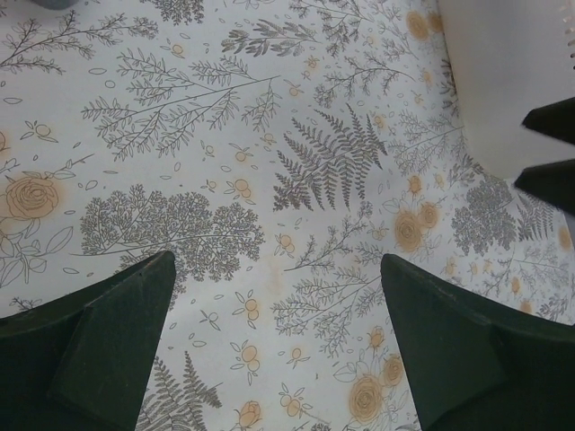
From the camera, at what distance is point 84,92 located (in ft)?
0.78

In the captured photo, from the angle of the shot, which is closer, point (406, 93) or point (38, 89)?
point (38, 89)

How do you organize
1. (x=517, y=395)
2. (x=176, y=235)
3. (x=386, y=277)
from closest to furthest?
1. (x=517, y=395)
2. (x=386, y=277)
3. (x=176, y=235)

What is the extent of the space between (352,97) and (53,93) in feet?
0.87

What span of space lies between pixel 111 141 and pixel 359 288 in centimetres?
24.4

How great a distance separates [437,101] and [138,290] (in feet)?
1.44

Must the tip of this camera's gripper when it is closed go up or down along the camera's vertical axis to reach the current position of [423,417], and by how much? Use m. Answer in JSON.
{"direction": "down", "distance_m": 0.043}

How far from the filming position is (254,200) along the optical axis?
0.29 m

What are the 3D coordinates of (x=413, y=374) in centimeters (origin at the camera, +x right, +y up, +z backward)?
(4.4, -5.1, -11.4)

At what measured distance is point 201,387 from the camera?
9.81 inches

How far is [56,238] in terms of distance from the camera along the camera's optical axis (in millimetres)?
218

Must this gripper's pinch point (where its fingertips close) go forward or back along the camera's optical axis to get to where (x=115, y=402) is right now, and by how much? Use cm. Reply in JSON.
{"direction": "back", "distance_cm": 5.1}

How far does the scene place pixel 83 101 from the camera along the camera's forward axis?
0.24 m

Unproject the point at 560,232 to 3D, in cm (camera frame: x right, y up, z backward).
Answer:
(44.7, -2.1, -55.6)

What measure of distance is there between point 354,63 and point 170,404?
35.6 cm

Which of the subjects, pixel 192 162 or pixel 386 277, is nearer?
pixel 386 277

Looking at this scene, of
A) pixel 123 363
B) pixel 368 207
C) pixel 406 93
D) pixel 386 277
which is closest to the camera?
pixel 123 363

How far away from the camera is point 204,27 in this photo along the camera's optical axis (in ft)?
0.95

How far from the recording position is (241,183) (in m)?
0.29

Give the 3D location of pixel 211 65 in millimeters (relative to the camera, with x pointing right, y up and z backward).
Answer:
(-57, 126, -288)

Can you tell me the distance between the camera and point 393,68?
0.40 metres

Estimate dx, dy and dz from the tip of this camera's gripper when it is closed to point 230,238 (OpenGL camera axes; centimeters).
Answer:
(-3.8, 0.3, -12.6)

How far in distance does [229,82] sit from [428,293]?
250 mm

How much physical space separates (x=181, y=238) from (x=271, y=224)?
0.08m

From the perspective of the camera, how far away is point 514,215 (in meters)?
0.49

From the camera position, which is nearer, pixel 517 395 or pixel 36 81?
pixel 517 395

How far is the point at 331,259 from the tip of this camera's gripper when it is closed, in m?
0.18
